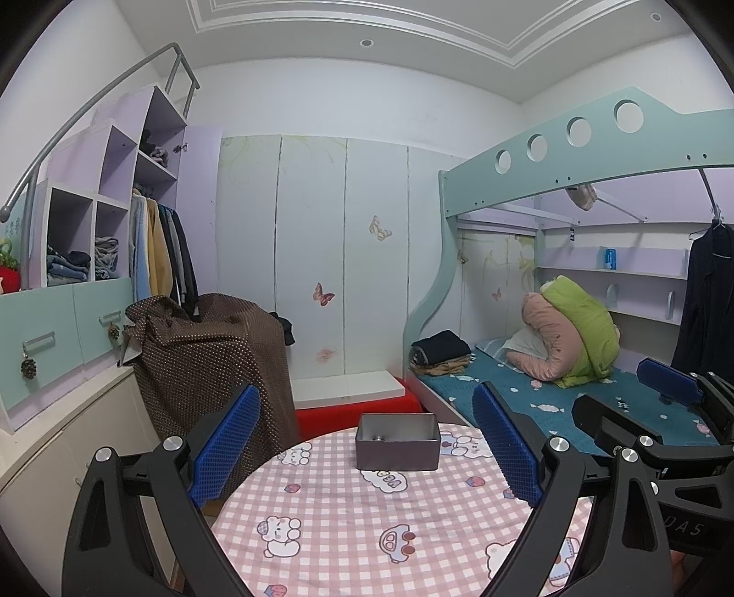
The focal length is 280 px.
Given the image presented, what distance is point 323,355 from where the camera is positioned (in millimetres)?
1701

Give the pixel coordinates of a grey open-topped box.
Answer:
[397,441]

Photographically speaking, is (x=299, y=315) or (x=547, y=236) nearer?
(x=299, y=315)

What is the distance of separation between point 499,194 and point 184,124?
70.80 inches

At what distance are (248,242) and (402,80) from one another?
1595 mm

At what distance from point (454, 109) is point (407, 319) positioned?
163.2 centimetres

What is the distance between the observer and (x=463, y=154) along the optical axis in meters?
1.770

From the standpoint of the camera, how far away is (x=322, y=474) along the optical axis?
0.434 metres

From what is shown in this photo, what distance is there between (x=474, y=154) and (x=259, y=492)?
2.246m

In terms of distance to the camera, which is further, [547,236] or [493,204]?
[547,236]

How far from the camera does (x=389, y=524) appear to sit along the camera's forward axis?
315 mm

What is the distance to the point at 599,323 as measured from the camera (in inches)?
47.26

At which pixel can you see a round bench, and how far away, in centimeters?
[349,528], 30.8 centimeters

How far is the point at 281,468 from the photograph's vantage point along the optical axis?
0.440 meters

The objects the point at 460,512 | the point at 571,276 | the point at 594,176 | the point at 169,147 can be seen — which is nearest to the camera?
the point at 460,512

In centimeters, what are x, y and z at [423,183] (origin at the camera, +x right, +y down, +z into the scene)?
(36.2, -81.0, 171.2)

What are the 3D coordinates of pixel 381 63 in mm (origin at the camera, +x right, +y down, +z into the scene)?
(98, -1802, 1525)

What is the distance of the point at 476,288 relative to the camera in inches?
74.72

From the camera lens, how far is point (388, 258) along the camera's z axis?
1.725 m
